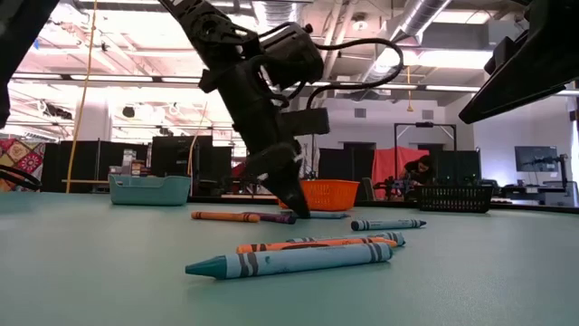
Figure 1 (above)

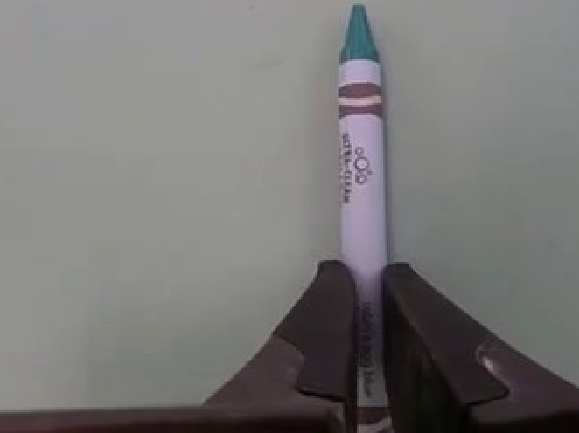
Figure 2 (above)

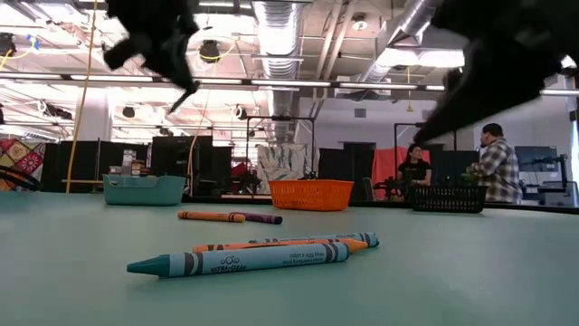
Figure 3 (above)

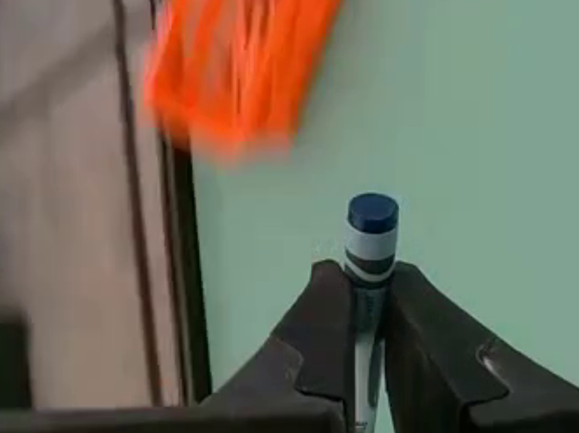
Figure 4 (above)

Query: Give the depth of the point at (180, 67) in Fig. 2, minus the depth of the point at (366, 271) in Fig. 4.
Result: 1.3 inches
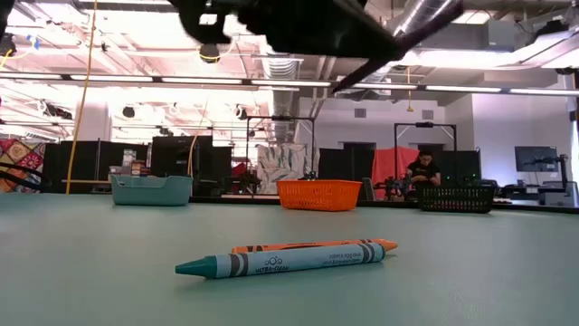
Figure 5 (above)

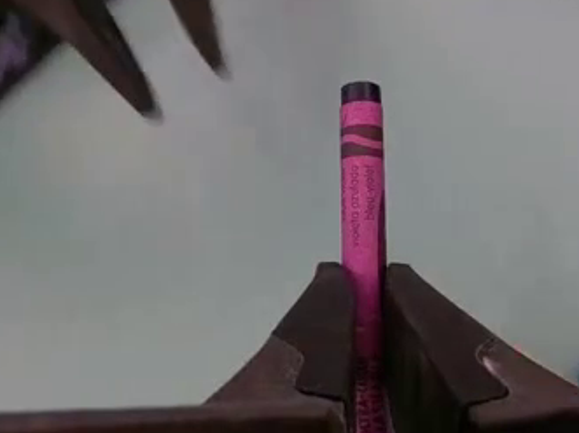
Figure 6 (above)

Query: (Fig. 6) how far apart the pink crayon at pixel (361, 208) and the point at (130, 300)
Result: 8.4 inches
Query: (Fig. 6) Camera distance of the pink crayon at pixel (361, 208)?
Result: 4.5 inches
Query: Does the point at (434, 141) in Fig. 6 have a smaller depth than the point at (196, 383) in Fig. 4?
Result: yes
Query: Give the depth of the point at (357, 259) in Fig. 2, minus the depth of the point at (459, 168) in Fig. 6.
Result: -5.6 inches
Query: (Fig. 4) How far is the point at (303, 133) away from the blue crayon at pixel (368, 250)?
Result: 12.6 inches
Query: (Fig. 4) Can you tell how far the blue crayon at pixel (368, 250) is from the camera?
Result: 3.6 inches
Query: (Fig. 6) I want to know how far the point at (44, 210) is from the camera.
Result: 14.2 inches
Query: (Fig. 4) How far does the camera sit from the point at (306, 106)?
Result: 15.9 inches
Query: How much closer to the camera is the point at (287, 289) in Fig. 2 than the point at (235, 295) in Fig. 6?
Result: 6.1 inches
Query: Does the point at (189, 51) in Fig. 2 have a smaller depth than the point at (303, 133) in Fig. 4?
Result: yes
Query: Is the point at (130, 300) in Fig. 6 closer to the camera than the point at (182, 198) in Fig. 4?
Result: yes
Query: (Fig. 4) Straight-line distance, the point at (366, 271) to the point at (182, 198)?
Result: 15.8 inches
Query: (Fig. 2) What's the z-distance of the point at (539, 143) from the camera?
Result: 4.3 inches
